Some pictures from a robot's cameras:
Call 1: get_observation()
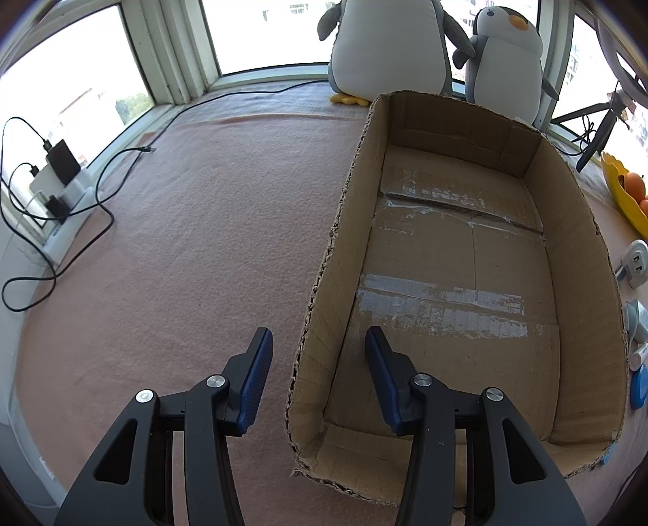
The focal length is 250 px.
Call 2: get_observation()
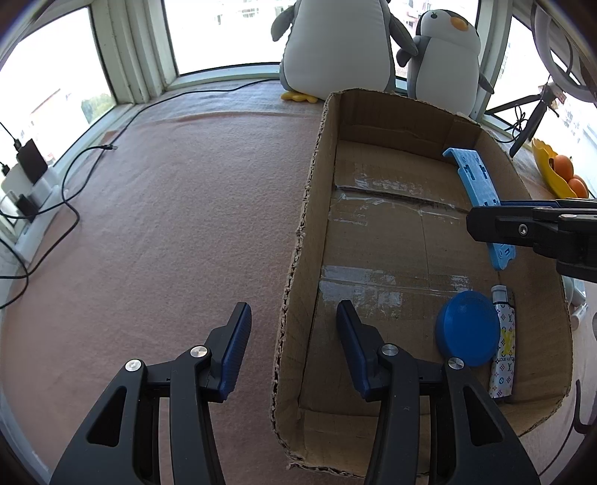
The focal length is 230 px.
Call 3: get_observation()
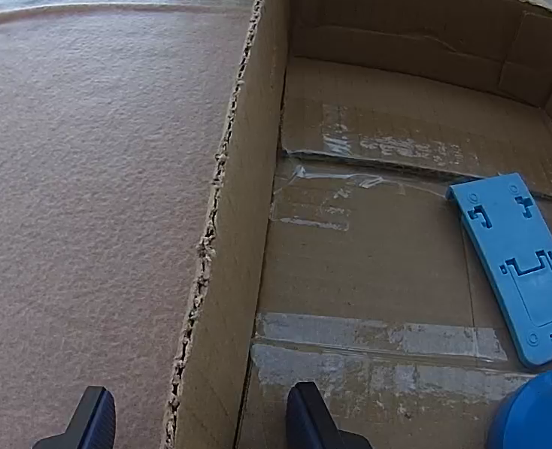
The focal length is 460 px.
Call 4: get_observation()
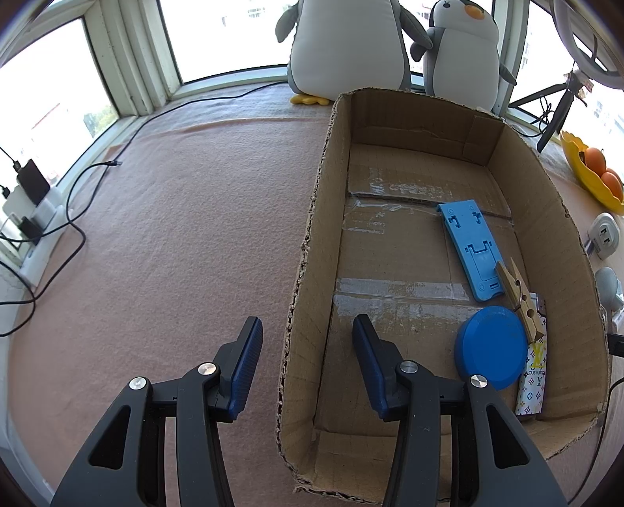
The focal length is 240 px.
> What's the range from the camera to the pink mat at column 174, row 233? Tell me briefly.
Maybe 18.1 cm.
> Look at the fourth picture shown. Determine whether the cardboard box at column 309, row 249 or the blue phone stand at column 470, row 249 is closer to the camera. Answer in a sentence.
The closer one is the cardboard box.
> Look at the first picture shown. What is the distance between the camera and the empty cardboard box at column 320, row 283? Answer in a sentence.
It's 8.5 cm away.
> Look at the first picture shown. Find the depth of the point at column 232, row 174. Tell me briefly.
Depth: 22.3 cm.
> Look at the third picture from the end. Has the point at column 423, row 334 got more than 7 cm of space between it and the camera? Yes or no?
yes
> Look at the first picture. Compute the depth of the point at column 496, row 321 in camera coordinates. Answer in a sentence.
I'd estimate 12.5 cm.
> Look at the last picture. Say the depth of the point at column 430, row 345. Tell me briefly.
12.0 cm from the camera.
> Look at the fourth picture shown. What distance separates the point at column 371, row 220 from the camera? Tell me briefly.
Close to 17.0 cm.
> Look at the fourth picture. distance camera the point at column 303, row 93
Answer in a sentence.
I'd estimate 30.5 cm.
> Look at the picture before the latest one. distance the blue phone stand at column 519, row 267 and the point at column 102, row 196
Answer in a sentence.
It comes to 16.4 cm.
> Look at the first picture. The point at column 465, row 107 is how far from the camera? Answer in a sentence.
That's 16.3 cm.
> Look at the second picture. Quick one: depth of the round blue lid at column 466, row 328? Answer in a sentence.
The camera is 10.2 cm from the round blue lid at column 466, row 328.
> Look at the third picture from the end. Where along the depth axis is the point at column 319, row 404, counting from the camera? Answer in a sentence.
The depth is 10.2 cm.
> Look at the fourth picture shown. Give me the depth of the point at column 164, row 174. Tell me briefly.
Roughly 23.1 cm.
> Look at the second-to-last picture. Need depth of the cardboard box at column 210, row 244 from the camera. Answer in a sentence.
I'd estimate 8.9 cm.
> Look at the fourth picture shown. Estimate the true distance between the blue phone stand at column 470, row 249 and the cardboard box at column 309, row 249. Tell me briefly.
Roughly 12.3 cm.
